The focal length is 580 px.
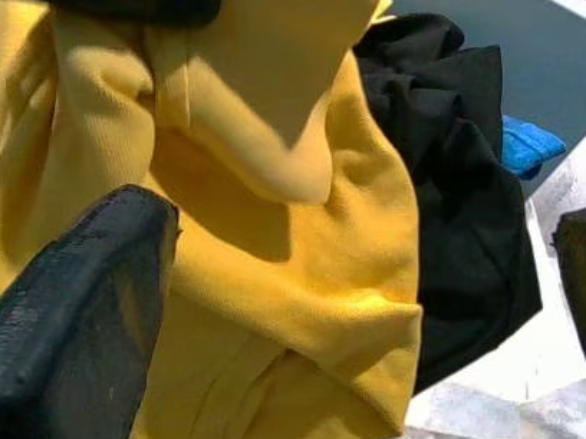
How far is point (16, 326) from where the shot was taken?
2.52 inches

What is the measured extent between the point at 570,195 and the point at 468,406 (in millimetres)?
487

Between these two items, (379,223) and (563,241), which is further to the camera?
(379,223)

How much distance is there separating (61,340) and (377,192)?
20.0 cm

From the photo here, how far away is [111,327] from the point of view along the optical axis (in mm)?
75

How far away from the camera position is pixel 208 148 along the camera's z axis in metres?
0.21

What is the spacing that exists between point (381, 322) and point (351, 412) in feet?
0.18

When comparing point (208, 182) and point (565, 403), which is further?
point (565, 403)

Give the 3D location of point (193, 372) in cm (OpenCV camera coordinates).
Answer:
(-4.1, 6.3, 24.6)

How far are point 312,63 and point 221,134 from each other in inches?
1.67

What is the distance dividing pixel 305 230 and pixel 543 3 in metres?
0.25

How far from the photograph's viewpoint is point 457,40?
1.237ft

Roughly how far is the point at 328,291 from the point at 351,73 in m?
0.09

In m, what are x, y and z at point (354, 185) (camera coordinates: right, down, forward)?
(0.027, -0.015, 0.252)

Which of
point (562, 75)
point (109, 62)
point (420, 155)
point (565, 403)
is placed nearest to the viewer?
point (109, 62)

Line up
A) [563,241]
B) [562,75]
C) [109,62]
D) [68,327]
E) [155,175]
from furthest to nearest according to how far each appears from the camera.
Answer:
[562,75]
[155,175]
[109,62]
[563,241]
[68,327]

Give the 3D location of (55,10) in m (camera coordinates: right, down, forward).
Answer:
(-0.076, -0.067, 0.188)

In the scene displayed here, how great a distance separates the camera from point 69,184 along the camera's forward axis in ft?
0.66

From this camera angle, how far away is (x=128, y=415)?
85 millimetres

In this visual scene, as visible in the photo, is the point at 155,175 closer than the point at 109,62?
No

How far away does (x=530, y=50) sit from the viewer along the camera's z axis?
0.38 meters

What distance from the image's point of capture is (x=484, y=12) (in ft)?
1.27

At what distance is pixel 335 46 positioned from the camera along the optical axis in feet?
0.68
